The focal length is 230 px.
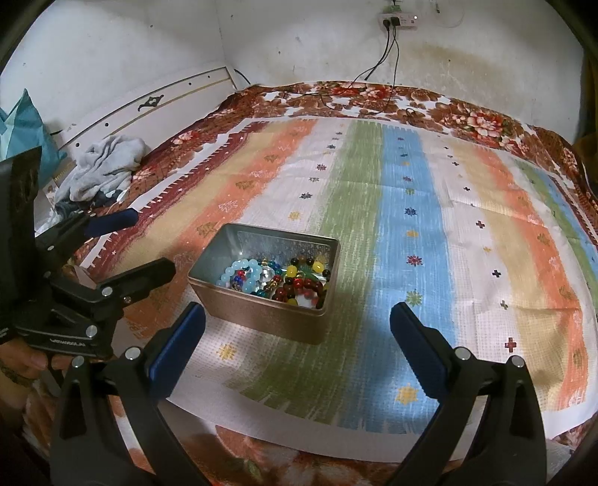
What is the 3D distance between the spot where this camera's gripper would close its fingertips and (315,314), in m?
0.06

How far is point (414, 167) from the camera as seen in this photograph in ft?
1.53

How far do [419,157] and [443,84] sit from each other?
72.0cm

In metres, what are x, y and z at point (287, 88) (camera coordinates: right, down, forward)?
(-0.058, -0.797, 1.002)

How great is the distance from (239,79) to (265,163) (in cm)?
103.5

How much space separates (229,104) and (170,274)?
1.16 metres

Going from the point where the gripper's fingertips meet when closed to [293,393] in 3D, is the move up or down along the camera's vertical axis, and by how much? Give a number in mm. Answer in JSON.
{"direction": "down", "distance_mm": 109}

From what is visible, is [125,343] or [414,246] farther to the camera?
[414,246]

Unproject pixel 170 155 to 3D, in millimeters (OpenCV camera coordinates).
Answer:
(-438, -296, 655)

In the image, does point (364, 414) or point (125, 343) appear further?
point (125, 343)

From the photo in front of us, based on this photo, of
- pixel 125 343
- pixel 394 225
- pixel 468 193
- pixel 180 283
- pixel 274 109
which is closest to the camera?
pixel 125 343

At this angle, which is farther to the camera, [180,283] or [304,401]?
[180,283]

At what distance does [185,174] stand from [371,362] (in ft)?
1.94

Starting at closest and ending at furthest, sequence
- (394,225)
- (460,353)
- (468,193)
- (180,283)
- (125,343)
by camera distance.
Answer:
(460,353) < (125,343) < (180,283) < (394,225) < (468,193)

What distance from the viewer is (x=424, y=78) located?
0.77 meters

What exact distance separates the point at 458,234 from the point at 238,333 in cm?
36.0

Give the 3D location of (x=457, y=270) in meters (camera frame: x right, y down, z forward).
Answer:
(0.222, 0.039, 0.265)

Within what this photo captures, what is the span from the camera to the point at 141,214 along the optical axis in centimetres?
41.7

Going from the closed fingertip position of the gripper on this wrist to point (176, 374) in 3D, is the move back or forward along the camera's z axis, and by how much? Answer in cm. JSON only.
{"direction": "back", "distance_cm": 5.8}

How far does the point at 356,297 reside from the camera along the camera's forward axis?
260 millimetres

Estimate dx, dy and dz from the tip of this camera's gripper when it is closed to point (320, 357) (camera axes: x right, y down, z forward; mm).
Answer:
(21, 82, 84)

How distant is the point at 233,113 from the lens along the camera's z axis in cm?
89.2

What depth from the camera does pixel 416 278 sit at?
26.6 cm

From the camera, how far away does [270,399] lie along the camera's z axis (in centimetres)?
18.2

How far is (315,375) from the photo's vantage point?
19.9 cm

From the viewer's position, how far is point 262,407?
16.5 cm

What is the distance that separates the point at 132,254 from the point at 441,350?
446mm
